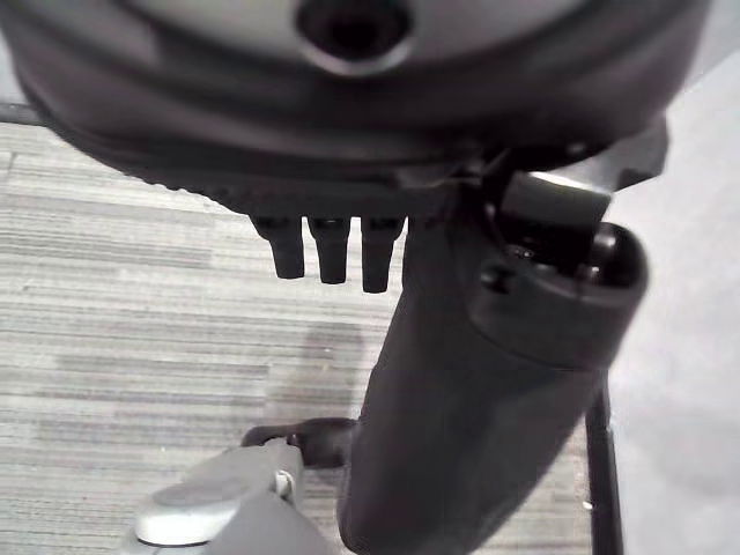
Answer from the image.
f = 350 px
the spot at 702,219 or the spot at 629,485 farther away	spot at 629,485
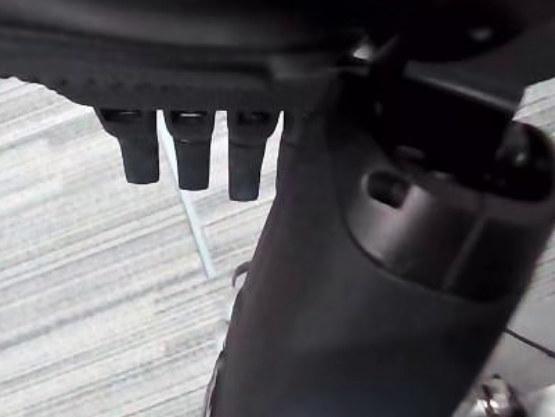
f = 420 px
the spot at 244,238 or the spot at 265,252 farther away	spot at 244,238
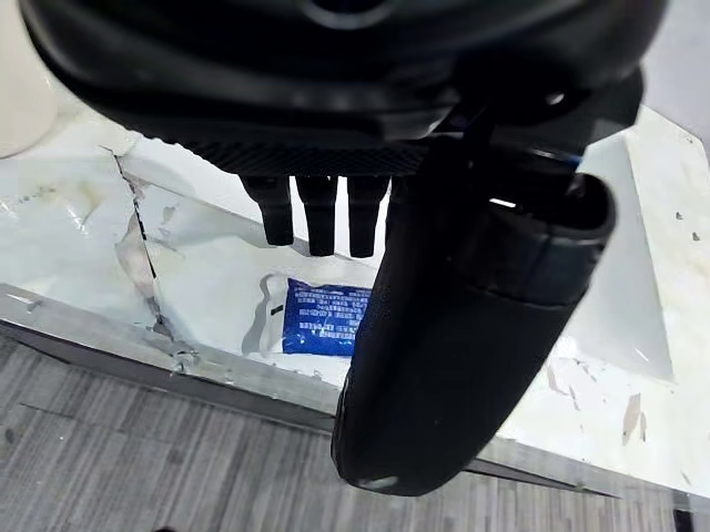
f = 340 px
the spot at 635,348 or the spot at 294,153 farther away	spot at 635,348
